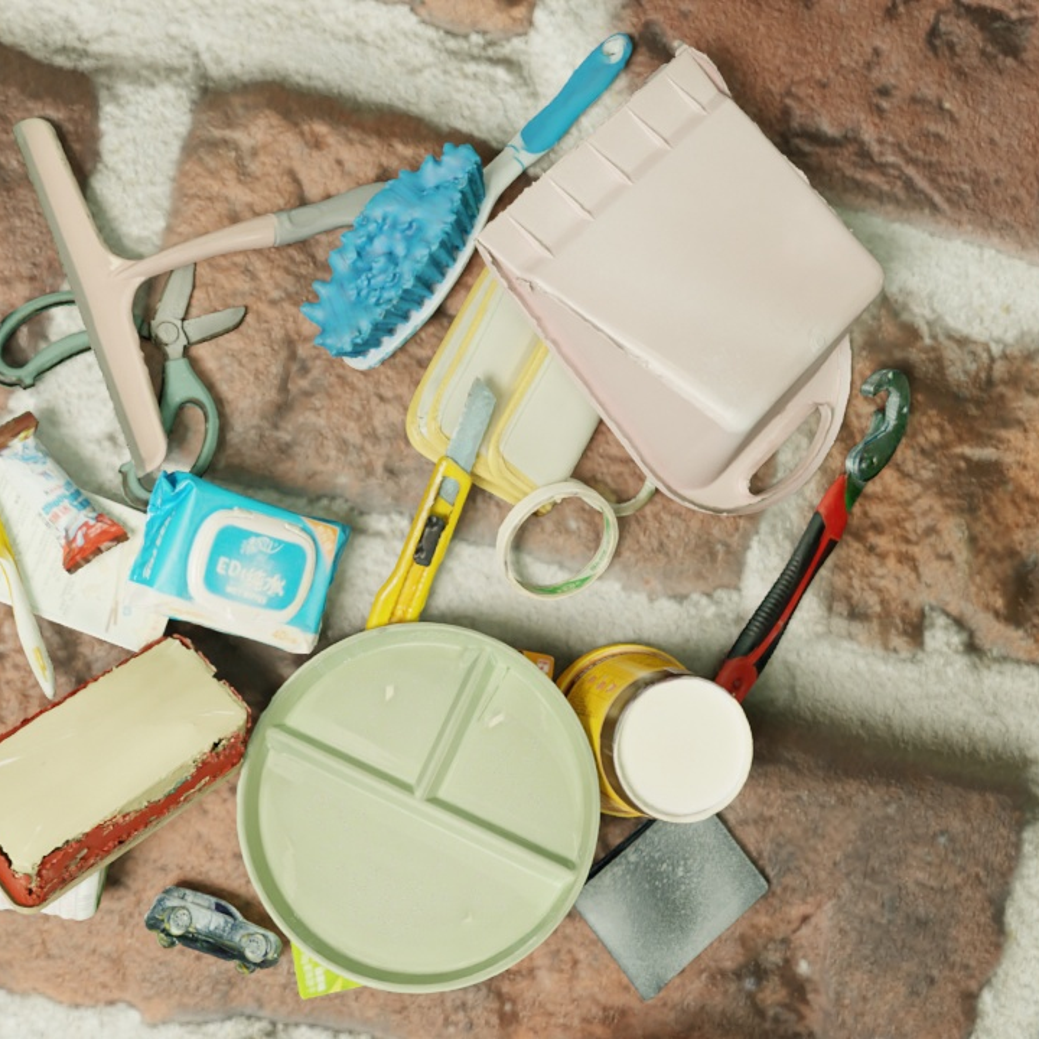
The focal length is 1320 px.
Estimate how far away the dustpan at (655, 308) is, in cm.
90.3
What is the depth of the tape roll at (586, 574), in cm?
89.5
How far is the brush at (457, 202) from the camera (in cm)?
88.3
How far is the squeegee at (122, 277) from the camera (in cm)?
86.4
